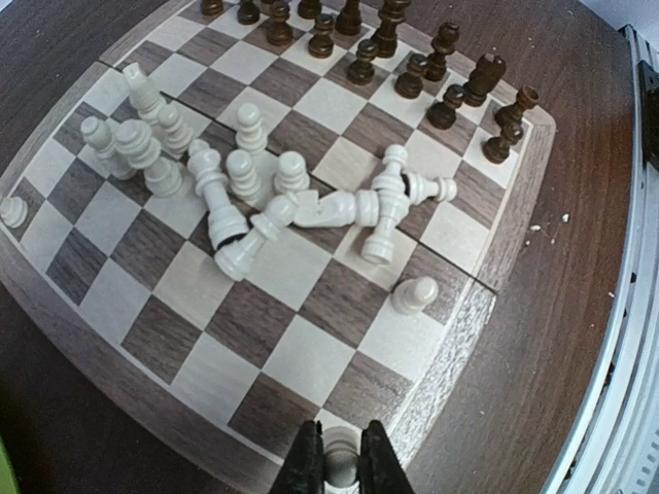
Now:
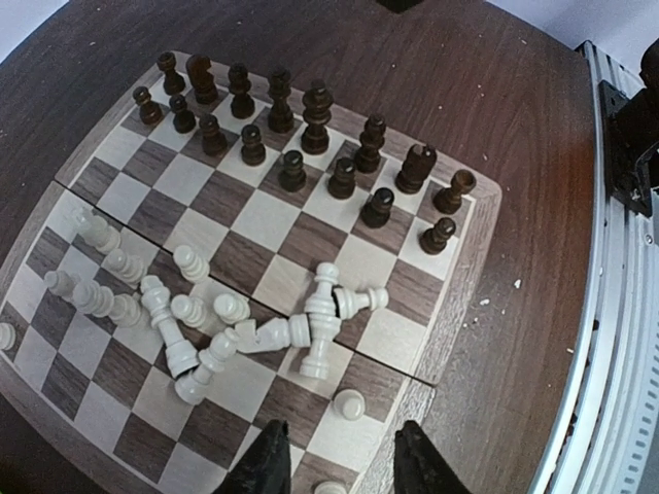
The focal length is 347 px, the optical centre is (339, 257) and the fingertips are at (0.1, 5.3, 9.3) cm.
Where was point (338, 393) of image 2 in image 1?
[399, 285]
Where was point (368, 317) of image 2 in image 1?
[433, 209]
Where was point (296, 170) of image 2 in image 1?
[368, 58]
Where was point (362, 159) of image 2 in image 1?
[431, 65]
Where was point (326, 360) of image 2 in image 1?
[393, 241]
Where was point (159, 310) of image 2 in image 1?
[207, 172]
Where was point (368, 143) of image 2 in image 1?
[440, 47]
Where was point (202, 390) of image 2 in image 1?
[248, 262]
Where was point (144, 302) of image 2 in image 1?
[190, 165]
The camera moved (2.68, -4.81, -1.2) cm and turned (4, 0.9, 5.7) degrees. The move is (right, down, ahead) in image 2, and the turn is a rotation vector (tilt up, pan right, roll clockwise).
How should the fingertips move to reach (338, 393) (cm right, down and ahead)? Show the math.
In image 1: (399, 285)
Lens distortion: too large to triangulate
Estimated depth ≈ 16.5 cm
Right of the camera ≈ 0.0 cm
Down from the camera ≈ 6.8 cm
From the fingertips = (right, down, depth) - fingertips = (0.0, 6.8, 16.5) - (0.1, 5.3, 9.3) = (-0.1, 1.5, 7.2) cm
If I closed now, would that point be between the fingertips? no
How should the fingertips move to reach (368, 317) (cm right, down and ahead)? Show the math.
In image 1: (433, 209)
Lens distortion: small
With the camera's turn undone = (433, 209) rotated by (-4, -0.9, -5.7) degrees = (422, 225)
Parallax in y = 225 - 317 = -92 px
Pixels from centre = 225 - 257 = -32 px
Depth = (focal length * move down - pixels from centre * move ahead) / parallax = (347 * (-4.81) - (-32) * (-1.2)) / (-92) = (-1669.07 - 38.4) / (-92) = -1707.47 / (-92) = 18.6 cm
Right of the camera = (x - centre x) * depth / focal length = (368 - 339) * 18.6 / 347 = 1.6 cm
Down from the camera = (y - centre y) * depth / focal length = (317 - 257) * 18.6 / 347 = 3.2 cm
From the fingertips = (right, down, depth) - fingertips = (1.6, 3.2, 18.6) - (0.1, 5.3, 9.3) = (1.5, -2.1, 9.3) cm
If I closed now, would that point be between the fingertips? no
